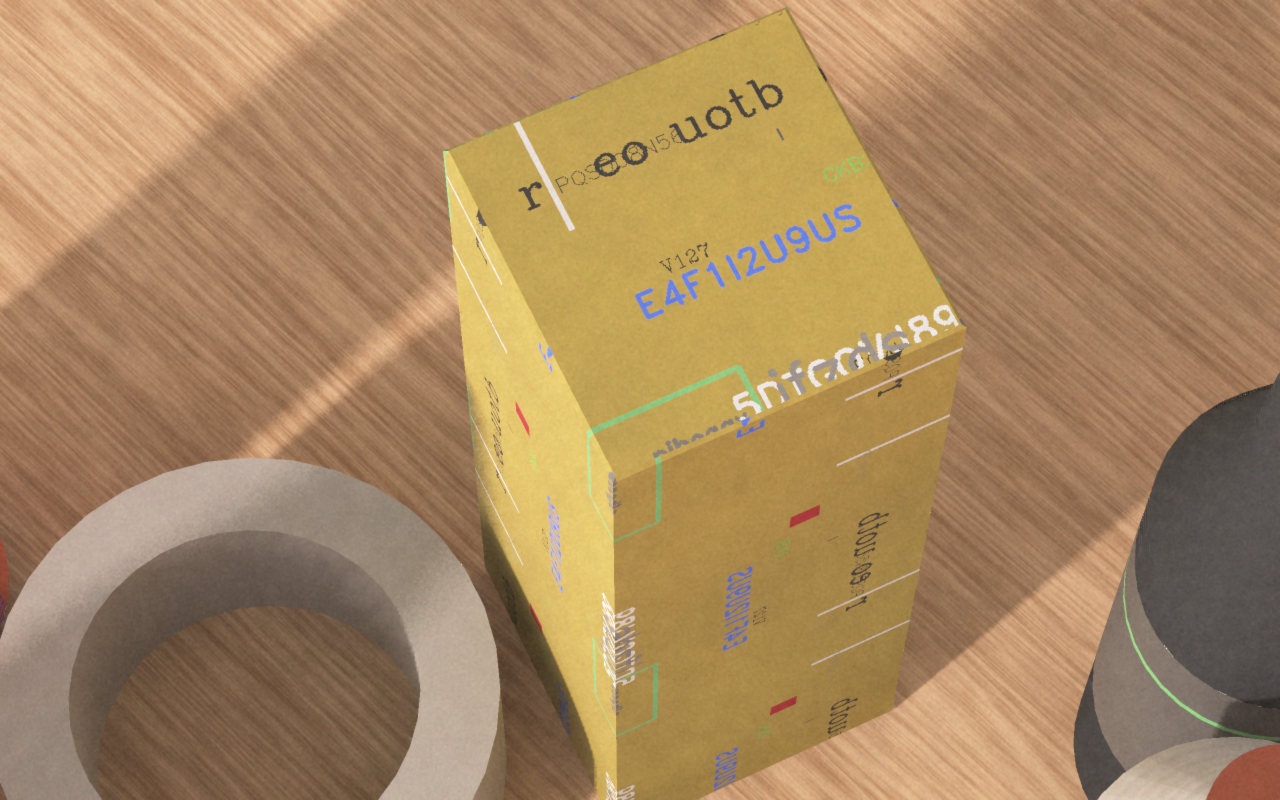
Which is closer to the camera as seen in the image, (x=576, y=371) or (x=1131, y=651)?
(x=576, y=371)

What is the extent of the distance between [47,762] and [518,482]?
0.126 meters

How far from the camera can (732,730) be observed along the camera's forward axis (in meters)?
0.821

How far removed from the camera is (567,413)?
0.673 meters

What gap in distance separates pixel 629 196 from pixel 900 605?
6.02 inches

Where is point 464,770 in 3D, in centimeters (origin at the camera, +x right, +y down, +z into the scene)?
(-3.8, 7.9, 80.9)

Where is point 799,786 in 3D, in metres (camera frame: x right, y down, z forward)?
(0.036, 0.088, 0.857)

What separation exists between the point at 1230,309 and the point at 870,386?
0.253 m

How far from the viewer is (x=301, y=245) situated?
0.911m

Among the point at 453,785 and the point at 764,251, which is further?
the point at 453,785

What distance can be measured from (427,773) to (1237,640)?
0.185 m

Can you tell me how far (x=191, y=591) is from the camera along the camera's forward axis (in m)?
0.855

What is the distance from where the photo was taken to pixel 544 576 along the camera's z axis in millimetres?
789

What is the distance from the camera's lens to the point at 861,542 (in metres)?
0.748

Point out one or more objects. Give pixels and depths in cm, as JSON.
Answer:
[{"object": "box", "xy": [700, 408], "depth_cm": 66.3}]

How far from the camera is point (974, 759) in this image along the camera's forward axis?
0.860m

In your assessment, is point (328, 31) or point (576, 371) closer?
point (576, 371)

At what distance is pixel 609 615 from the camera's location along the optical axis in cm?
72.6
